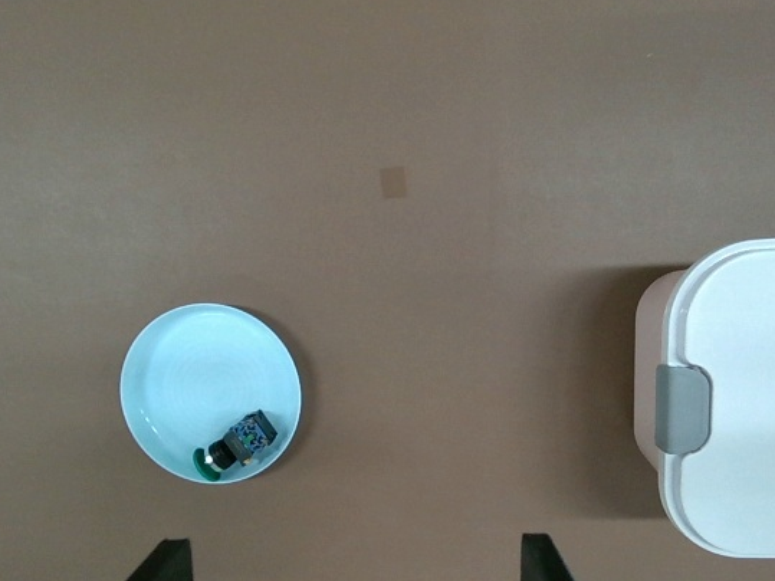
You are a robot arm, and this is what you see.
Input: which direction should the robot hand go, and how much, to face the box at column 765, row 394 straight on
Use inches. A rough figure will do. Use signs: + is right and up.
Output: (11, 0)
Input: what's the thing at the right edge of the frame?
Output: It's a container with a white lid and a grey latch.
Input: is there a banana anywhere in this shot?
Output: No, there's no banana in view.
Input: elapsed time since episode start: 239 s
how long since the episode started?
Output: It's been 239 s since the episode started.
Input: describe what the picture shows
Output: A brown surface seen from above, with a small dark object on a light blue plate at left, a white-lidded container at right, and two dark gripper tips at the bottom edge.
